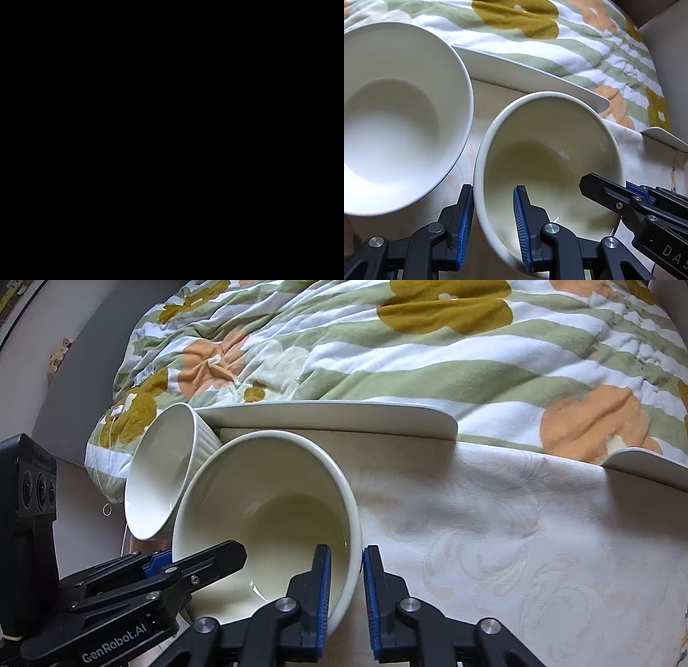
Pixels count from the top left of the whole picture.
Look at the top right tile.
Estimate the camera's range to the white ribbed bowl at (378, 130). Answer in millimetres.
115 millimetres

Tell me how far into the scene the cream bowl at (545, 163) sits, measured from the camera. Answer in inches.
5.9 inches

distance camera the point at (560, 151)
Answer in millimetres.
152 millimetres

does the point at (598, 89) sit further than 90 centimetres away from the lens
nope

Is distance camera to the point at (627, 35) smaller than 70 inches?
yep

